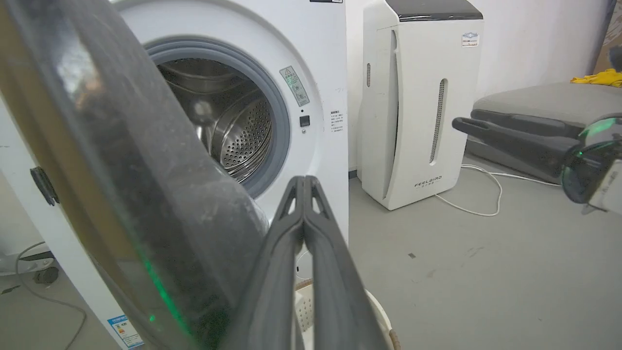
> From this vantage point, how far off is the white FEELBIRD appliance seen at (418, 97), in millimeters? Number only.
767
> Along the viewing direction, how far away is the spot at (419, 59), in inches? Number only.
28.2
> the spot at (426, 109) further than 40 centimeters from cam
Yes.
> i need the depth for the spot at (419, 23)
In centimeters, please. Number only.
67.7
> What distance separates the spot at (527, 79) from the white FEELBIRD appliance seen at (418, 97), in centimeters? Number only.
111.1
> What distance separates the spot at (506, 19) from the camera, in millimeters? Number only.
1108
